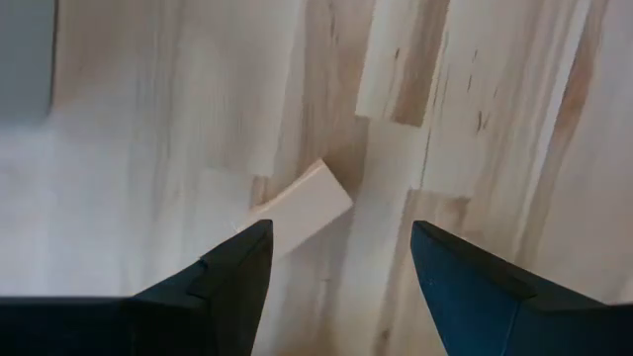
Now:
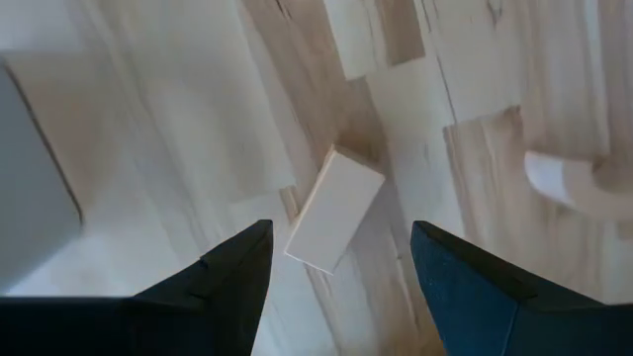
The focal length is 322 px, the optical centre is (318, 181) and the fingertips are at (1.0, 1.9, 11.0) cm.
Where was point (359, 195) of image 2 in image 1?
[324, 211]
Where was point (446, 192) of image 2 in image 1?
[388, 241]
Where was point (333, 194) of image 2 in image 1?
[305, 199]
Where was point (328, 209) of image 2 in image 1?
[295, 209]
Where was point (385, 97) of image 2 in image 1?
[377, 143]
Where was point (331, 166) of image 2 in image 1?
[314, 176]
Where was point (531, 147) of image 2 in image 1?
[464, 235]
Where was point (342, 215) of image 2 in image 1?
[303, 220]
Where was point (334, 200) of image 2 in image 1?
[303, 204]
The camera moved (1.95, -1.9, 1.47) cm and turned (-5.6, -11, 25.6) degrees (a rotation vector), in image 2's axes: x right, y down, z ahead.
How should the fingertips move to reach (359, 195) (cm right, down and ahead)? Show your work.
In image 1: (324, 211)
Lens distortion: small
With the camera's turn undone = (324, 211) rotated by (5.6, 11, -25.6) degrees = (390, 161)
Shift in y = 161 - 195 = -34 px
Pixels from centre = 161 - 181 = -20 px
Depth = (focal length * move down - pixels from centre * move ahead) / shift = (322 * (-1.9) - (-20) * 1.47) / (-34) = (-611.8 - (-29.4)) / (-34) = -582.4 / (-34) = 17.1 cm
Right of the camera = (x - centre x) * depth / focal length = (359 - 318) * 17.1 / 322 = 2.2 cm
Down from the camera = (y - centre y) * depth / focal length = (195 - 181) * 17.1 / 322 = 0.7 cm
Offset = (right, down, depth) - fingertips = (2.2, 0.7, 17.1) - (1.0, 1.9, 11.0) = (1.2, -1.2, 6.1) cm
Between the fingers? no
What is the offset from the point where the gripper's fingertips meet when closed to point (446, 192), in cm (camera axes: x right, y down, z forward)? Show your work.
In image 1: (388, 241)
Lens distortion: small
With the camera's turn undone = (388, 241) rotated by (5.6, 11, -25.6) degrees = (467, 161)
Shift in y = 161 - 192 = -31 px
Pixels from centre = 161 - 181 = -20 px
Depth = (focal length * move down - pixels from centre * move ahead) / shift = (322 * (-1.9) - (-20) * 1.47) / (-31) = (-611.8 - (-29.4)) / (-31) = -582.4 / (-31) = 18.8 cm
Right of the camera = (x - centre x) * depth / focal length = (446 - 318) * 18.8 / 322 = 7.5 cm
Down from the camera = (y - centre y) * depth / focal length = (192 - 181) * 18.8 / 322 = 0.6 cm
Offset = (right, down, depth) - fingertips = (7.5, 0.6, 18.8) - (1.0, 1.9, 11.0) = (6.5, -1.3, 7.8) cm
Between the fingers? no
